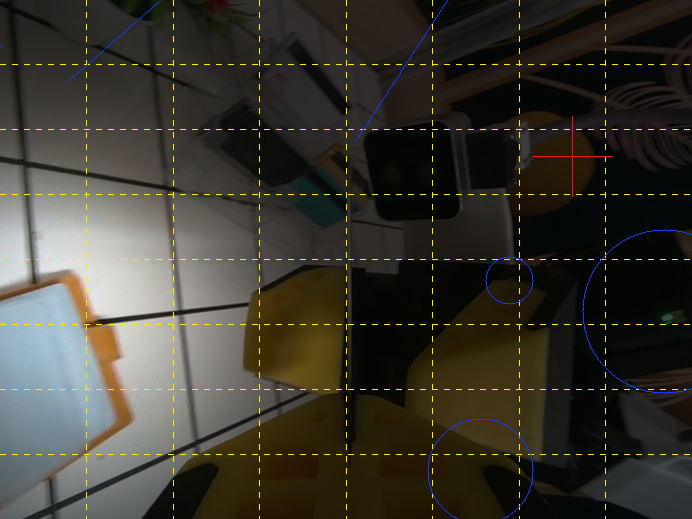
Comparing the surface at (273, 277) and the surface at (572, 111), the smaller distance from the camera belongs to the surface at (273, 277).
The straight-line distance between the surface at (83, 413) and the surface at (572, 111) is 76.8 cm.
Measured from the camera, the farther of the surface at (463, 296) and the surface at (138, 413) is the surface at (138, 413).
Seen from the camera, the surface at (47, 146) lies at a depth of 26.7 cm.
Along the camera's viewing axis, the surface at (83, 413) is 24.1 cm out.
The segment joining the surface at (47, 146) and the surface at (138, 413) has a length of 18.4 cm.
